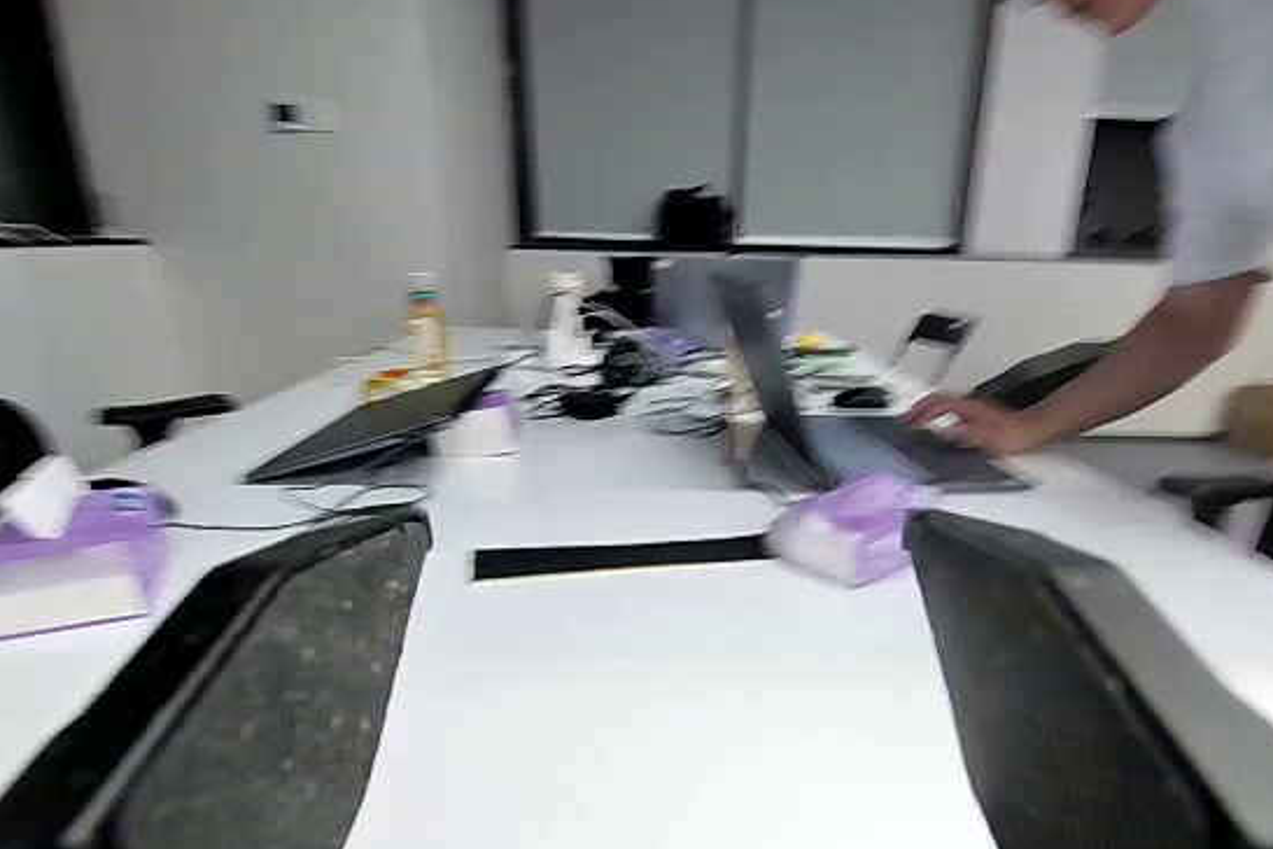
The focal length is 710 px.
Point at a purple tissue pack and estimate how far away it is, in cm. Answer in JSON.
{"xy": [847, 525], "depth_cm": 56.6}
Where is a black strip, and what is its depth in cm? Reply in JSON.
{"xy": [621, 558], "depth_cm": 60.4}
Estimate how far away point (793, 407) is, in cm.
77.4
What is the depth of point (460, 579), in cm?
56.8
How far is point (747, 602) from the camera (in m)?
0.537
